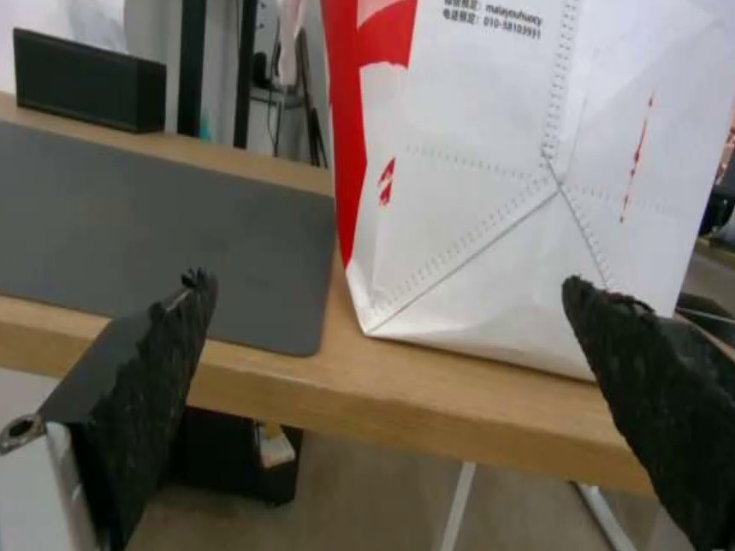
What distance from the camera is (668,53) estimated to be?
0.25 meters

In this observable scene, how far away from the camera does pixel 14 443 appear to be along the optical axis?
0.07 meters

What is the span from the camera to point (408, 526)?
1270 millimetres

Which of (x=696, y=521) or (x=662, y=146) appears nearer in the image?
(x=696, y=521)

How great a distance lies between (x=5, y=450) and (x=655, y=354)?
0.13m

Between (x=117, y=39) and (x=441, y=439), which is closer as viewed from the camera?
(x=441, y=439)

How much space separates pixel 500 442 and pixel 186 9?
98.3 cm

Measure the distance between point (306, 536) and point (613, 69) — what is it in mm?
1139

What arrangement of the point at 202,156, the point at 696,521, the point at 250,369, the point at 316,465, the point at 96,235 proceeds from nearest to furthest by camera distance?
1. the point at 696,521
2. the point at 250,369
3. the point at 96,235
4. the point at 202,156
5. the point at 316,465

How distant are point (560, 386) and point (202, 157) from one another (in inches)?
23.98

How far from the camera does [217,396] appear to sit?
219 millimetres

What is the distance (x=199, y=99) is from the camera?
39.06 inches

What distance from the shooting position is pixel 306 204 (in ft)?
1.83

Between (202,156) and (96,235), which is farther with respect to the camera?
(202,156)

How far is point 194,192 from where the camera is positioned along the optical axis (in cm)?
49.3

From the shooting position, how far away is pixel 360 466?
4.596 ft

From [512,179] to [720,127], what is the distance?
0.12m

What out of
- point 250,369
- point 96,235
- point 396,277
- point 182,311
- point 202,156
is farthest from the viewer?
point 202,156

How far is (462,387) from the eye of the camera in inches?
9.73

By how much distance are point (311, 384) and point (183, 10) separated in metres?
0.94

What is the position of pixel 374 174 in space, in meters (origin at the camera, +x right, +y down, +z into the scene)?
(0.004, -0.049, 0.273)

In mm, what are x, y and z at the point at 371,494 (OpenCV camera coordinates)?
(12, 528, 1320)

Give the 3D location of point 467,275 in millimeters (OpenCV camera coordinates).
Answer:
(63, 0, 265)
